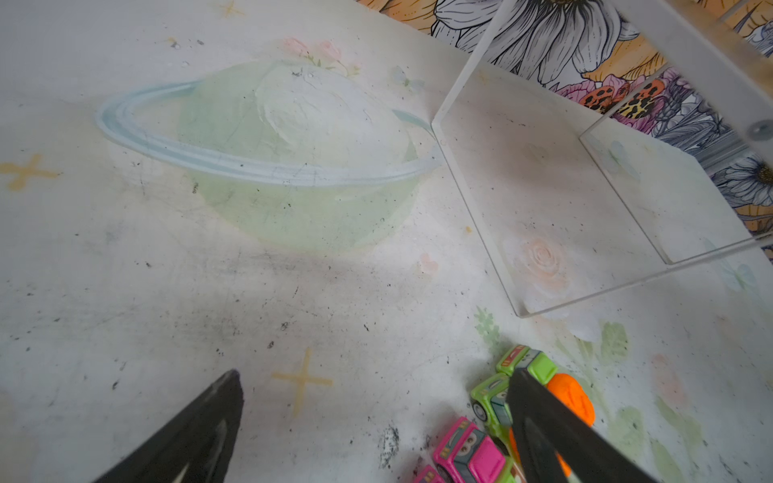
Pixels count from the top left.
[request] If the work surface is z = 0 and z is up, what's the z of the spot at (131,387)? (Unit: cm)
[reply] It's 0.0cm up.
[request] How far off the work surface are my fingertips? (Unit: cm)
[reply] The drop is 7.2cm.
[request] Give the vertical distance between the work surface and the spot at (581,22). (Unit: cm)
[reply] Its height is 8.4cm.
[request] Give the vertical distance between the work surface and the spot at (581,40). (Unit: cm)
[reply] Its height is 6.7cm.
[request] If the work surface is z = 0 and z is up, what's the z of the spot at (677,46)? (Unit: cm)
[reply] Its height is 15.6cm.
